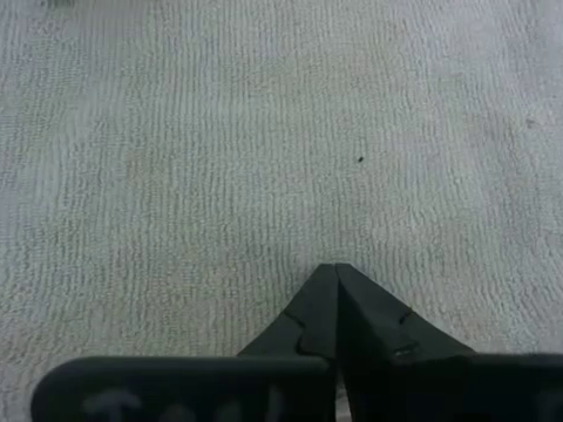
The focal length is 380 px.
Find the real distance, not the image one, between the spot at [364, 232] and the spot at [298, 184]. In centimeters, please. Use a full sentence. -> distance from the spot at [364, 232] to the spot at [298, 184] is roughly 2.3 centimetres
Where along the depth axis is the spot at [359, 80], counting from the camera in centimeters? Use a full sentence. -> The camera sees the spot at [359, 80] at a depth of 11.8 centimetres.
What's the camera depth reading for the spot at [298, 184] in centimeters? Use a full sentence. -> The spot at [298, 184] has a depth from the camera of 10.9 centimetres.
